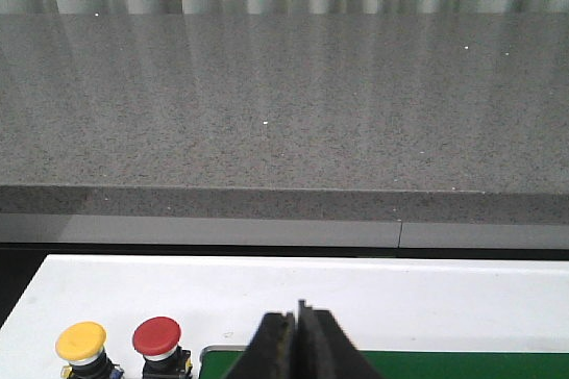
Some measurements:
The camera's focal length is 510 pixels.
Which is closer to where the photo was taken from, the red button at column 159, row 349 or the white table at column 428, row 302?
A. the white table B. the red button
B
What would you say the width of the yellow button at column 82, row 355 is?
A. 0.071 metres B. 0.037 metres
B
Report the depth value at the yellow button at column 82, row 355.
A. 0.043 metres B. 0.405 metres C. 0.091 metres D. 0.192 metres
B
